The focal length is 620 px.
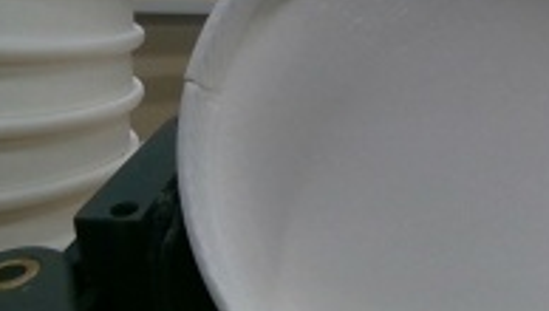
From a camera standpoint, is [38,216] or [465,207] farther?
[38,216]

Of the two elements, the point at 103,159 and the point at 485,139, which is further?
the point at 103,159

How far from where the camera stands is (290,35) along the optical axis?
0.274ft

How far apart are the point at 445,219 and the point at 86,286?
0.150ft

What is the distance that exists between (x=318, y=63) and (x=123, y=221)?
0.03 meters

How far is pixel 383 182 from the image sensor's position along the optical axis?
0.08 m

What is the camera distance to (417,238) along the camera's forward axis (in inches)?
3.16

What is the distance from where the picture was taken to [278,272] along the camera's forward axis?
8.2 cm

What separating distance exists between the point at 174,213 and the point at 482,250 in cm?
4.0

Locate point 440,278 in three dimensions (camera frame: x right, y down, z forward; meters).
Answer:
(0.022, 0.016, 0.079)

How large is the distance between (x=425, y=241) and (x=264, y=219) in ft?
0.07

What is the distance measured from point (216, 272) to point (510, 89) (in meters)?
0.04

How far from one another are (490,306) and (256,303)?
30mm

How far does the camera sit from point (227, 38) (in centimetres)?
8.1

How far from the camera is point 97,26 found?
133mm

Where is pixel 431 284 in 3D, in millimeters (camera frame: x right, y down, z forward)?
(21, 17, 79)

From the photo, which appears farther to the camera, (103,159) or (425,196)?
(103,159)

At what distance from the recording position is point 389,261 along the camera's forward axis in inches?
3.17

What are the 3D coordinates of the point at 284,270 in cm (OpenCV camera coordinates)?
(0.2, 1.5, 8.2)

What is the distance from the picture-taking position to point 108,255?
0.08 metres

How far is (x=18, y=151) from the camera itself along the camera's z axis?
0.12m
